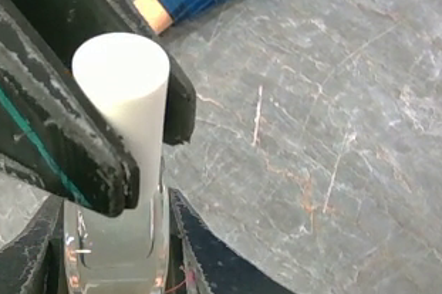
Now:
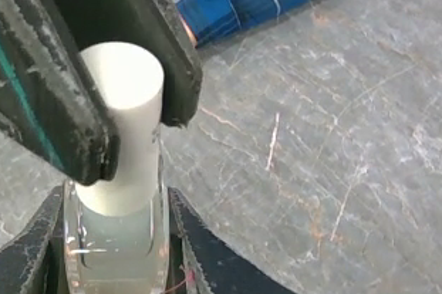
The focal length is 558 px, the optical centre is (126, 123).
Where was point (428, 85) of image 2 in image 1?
[412, 44]
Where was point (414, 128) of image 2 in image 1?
[401, 90]
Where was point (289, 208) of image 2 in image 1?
[278, 182]
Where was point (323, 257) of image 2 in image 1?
[317, 230]
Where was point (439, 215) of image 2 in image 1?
[432, 177]
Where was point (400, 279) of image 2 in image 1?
[396, 246]
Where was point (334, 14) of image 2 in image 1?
out of view
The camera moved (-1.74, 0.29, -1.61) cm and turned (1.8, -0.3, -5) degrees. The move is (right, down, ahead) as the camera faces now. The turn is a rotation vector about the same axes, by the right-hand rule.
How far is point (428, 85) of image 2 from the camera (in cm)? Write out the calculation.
Same point in image 1: (412, 44)
Lens distortion: small
Without the rotation = (412, 44) rotated by (-1.8, 0.3, 5) degrees = (420, 87)
Disparity in x = 420 - 428 = -8 px, too small to triangulate
Depth ≈ 56.4 cm
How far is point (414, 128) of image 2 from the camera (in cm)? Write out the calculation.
Same point in image 1: (401, 90)
Lens distortion: small
Without the rotation = (401, 90) rotated by (-1.8, 0.3, 5) degrees = (406, 132)
Disparity in x = 406 - 414 = -8 px, too small to triangulate
Depth ≈ 54.2 cm
